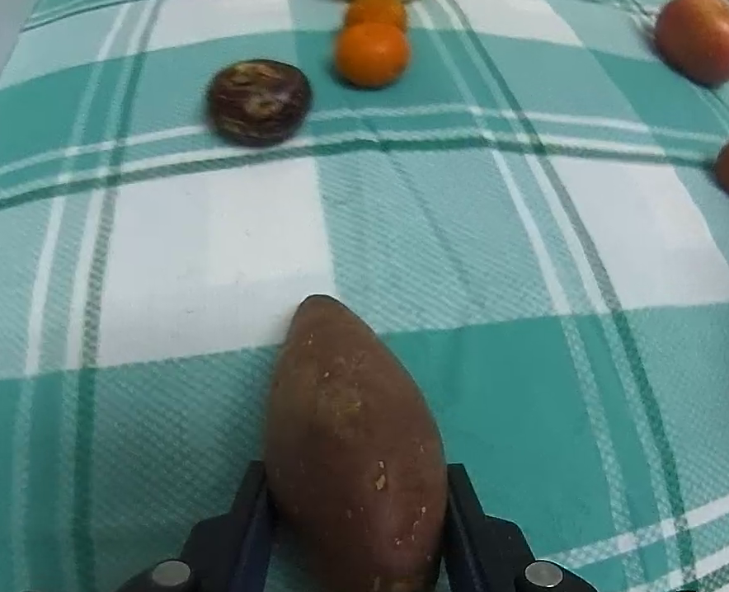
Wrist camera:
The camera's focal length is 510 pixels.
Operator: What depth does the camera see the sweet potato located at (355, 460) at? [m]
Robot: It's 0.093 metres away.
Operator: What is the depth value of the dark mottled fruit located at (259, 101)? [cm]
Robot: I'd say 17.7 centimetres.
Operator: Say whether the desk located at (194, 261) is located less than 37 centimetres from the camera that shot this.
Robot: Yes.
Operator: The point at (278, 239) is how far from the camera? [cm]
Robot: Close to 16.6 centimetres.
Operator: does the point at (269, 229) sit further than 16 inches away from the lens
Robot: No.
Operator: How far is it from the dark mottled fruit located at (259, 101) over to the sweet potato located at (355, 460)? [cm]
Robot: Straight line: 13.8 centimetres.
